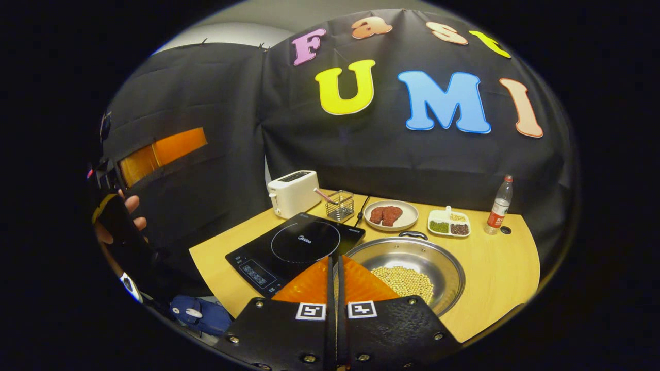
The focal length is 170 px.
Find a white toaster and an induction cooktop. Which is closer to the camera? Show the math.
White toaster: pixel (294, 191), depth ≈ 61.7 cm
Induction cooktop: pixel (294, 247), depth ≈ 39.1 cm
Compare the depths: 39.1 < 61.7
Answer: induction cooktop
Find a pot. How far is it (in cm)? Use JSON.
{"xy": [443, 268], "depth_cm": 27.1}
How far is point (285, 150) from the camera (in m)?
0.94
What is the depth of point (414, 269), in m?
0.32
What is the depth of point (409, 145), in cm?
59.0
